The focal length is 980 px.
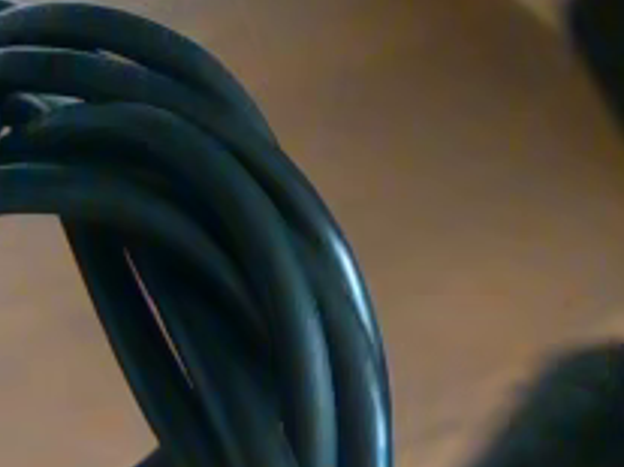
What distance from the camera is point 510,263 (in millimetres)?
644

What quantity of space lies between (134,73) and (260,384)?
39 mm

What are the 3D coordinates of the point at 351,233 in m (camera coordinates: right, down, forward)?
(0.024, 0.001, 0.613)

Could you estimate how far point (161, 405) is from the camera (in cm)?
9.7

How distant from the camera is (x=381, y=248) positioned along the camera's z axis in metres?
0.613

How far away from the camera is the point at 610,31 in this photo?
152mm

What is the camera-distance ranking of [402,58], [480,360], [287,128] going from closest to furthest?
[480,360] < [287,128] < [402,58]

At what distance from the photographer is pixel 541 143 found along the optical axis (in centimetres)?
75.8

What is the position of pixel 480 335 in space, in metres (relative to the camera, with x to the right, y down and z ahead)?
(0.102, 0.062, 0.588)

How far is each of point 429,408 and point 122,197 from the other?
453 mm

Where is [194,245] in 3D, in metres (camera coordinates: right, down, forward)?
(-0.012, 0.001, 0.099)

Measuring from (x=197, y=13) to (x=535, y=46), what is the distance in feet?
1.019

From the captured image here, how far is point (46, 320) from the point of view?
19.35 inches

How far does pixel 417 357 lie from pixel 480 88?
29.9cm

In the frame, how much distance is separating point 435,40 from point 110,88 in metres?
0.726

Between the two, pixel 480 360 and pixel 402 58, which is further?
pixel 402 58

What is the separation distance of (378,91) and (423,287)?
19.1 centimetres

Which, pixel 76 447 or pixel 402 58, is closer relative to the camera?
pixel 76 447

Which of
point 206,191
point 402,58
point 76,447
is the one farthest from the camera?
point 402,58

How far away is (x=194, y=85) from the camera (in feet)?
0.367

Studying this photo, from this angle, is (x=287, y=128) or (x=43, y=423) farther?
(x=287, y=128)

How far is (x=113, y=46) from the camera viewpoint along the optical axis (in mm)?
116

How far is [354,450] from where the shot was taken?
3.87 inches
